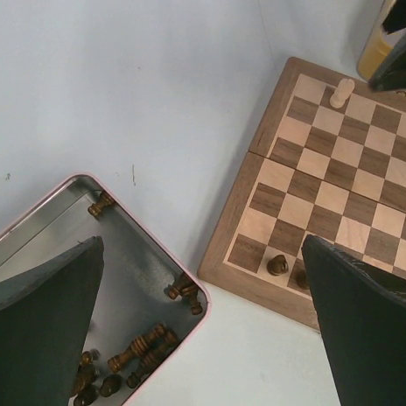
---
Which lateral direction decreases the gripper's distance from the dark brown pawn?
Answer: left
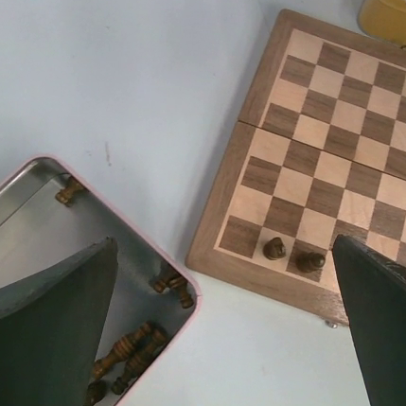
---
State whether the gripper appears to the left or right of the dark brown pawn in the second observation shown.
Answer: left
